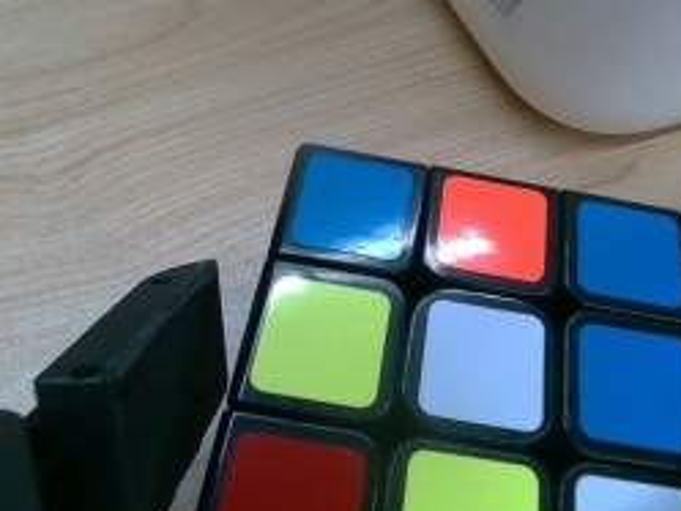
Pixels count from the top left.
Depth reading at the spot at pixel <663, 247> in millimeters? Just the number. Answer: 68
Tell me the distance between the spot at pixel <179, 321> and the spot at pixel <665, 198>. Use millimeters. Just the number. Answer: 130
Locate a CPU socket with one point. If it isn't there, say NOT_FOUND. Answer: NOT_FOUND
